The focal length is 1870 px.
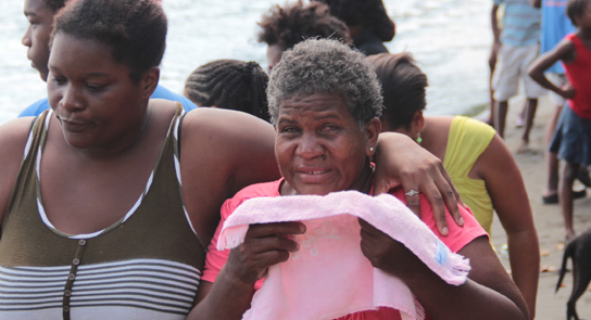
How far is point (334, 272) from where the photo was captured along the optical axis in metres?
4.72

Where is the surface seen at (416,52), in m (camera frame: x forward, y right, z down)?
(32.24, 2.09, -1.86)

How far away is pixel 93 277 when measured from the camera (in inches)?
204

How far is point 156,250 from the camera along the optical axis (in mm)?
5203

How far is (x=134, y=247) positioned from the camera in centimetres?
520

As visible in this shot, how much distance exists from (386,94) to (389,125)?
133 millimetres

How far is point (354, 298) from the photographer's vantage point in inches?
185

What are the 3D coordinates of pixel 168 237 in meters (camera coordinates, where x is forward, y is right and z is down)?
(5.25, -0.36, 0.22)

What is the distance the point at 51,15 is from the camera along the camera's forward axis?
22.8 ft

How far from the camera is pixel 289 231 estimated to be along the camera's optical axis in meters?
4.55

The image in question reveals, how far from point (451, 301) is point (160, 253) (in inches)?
40.0

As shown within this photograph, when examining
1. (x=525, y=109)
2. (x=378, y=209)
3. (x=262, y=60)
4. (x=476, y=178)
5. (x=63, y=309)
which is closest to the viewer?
(x=378, y=209)

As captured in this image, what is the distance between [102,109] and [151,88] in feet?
1.13

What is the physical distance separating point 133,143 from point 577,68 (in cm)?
972

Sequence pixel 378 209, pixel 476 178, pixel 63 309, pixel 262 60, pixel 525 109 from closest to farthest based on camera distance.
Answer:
pixel 378 209 → pixel 63 309 → pixel 476 178 → pixel 525 109 → pixel 262 60

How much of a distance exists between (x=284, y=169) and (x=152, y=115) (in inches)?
27.9

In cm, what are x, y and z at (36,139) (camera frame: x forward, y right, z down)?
(562, -78, -6)

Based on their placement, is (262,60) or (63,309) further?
(262,60)

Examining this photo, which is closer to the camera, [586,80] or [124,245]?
[124,245]

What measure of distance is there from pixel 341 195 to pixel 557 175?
1231cm

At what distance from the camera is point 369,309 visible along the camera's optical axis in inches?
187

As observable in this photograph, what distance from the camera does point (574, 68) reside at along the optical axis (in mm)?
14870

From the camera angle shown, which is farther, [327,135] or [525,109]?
[525,109]
